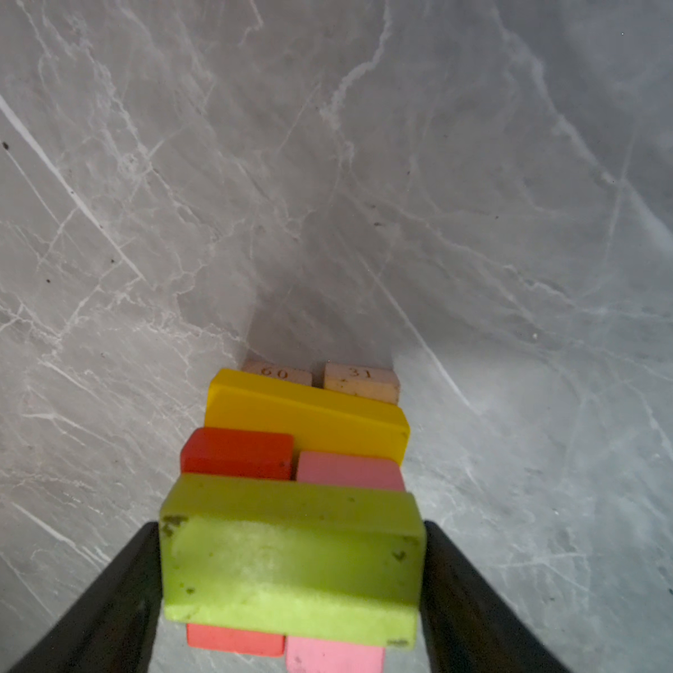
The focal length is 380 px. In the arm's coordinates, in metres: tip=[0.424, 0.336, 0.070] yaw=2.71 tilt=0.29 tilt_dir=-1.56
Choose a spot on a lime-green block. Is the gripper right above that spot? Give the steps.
Lime-green block: at (291, 573)
Where the gripper would land: (284, 542)
Gap right in the image ≈ 0.002 m
Gap up in the image ≈ 0.000 m
Image right, in the arm's axes = (cos(yaw), sin(yaw)) = (cos(2.71), sin(2.71)) = (-0.908, 0.418)
Image up, in the arm's axes = (-sin(yaw), cos(yaw)) = (-0.418, -0.908)
Move = gap right × image right + gap up × image up = 0.002 × (-0.908, 0.418) + 0.000 × (-0.418, -0.908) = (-0.002, 0.001) m
New position = tip + move = (0.424, 0.336) + (-0.002, 0.001) = (0.422, 0.337) m
Distance to move = √((-0.002)² + 0.001²) = 0.002 m
Lined up (within 0.02 m)? 0.002 < 0.02, so yes
